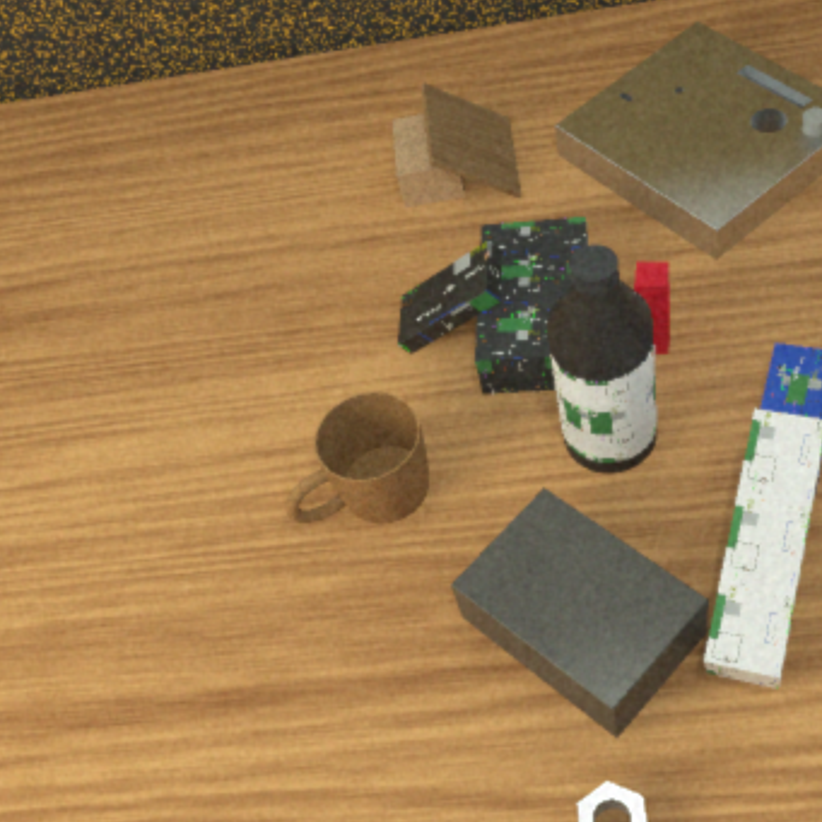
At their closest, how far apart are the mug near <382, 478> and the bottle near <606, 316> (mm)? 98 mm
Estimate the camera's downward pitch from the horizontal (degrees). 53°
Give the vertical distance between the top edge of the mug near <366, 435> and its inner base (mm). 62 mm
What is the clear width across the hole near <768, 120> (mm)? 29 mm
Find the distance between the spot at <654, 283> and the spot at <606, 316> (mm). 124 mm
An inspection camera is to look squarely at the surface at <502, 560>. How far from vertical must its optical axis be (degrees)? 0°
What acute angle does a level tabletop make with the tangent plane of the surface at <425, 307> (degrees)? 35°
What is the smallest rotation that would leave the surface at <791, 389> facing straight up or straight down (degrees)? 0°
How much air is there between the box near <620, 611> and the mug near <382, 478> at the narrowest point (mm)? 81 mm
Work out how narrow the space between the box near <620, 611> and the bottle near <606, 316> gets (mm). 52 mm
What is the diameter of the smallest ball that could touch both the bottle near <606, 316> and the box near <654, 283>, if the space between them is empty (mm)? 43 mm
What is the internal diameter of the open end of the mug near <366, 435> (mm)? 73 mm
